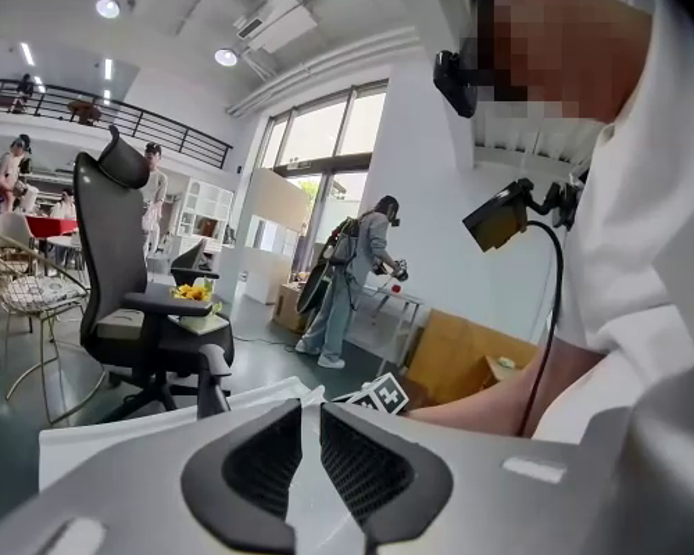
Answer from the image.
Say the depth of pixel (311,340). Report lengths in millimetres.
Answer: 1864 millimetres
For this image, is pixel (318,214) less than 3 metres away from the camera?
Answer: no
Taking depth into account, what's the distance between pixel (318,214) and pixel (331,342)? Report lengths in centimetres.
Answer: 252.3 centimetres
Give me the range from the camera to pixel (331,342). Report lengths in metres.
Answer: 1.755 metres
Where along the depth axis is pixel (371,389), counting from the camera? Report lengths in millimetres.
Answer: 334 millimetres
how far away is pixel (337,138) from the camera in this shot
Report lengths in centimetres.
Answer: 361.5 centimetres
